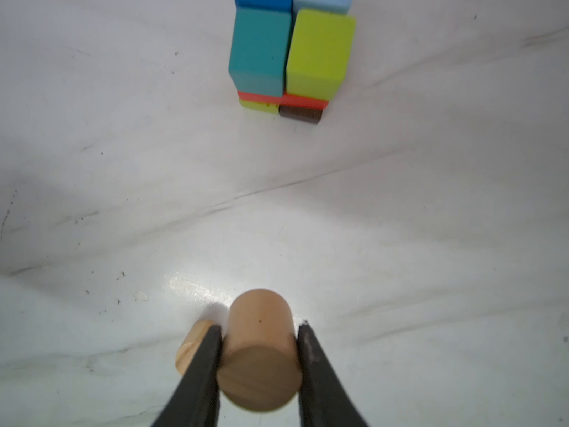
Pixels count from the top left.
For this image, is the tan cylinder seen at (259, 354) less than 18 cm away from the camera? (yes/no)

yes

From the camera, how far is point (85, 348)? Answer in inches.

Approximately 8.1 in.

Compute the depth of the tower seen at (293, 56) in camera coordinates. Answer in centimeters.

The depth is 12.1 cm.

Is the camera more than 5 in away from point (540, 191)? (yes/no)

yes

